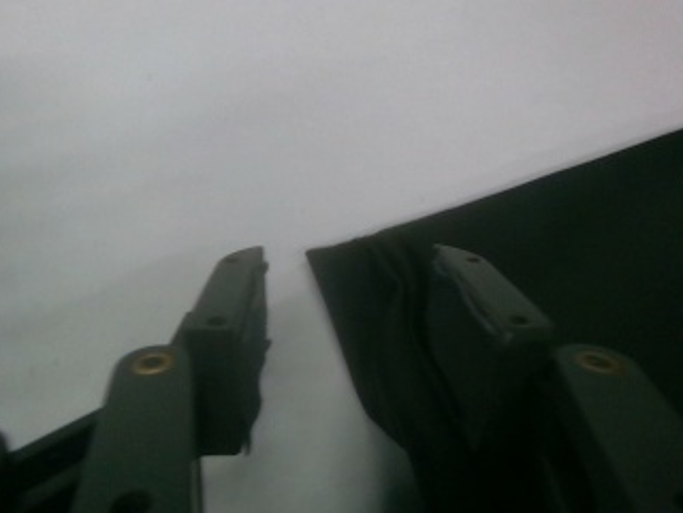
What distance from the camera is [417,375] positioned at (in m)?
0.099

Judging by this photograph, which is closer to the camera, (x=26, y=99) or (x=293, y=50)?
(x=26, y=99)

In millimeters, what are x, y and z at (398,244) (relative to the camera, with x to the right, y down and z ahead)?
(15, -3, 127)

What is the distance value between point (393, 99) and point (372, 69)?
16 mm

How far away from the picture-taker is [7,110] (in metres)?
0.136

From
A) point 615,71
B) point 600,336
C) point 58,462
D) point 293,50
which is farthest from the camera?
point 615,71

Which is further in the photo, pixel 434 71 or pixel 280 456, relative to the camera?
pixel 434 71

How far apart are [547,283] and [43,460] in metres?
0.129

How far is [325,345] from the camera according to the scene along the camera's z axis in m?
0.113

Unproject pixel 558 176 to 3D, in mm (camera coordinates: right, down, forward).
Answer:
(74, -28, 166)

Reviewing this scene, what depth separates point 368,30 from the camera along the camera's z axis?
0.598ft

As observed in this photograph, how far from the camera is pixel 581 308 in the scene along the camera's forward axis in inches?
5.37

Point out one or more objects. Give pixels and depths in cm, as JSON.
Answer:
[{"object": "black garment", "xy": [600, 281], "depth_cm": 14.6}]

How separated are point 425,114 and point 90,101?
0.371 feet

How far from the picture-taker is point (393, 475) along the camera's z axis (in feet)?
0.308

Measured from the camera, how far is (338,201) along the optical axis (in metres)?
0.143

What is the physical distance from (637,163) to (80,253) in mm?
190

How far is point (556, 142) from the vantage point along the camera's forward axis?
6.82 inches
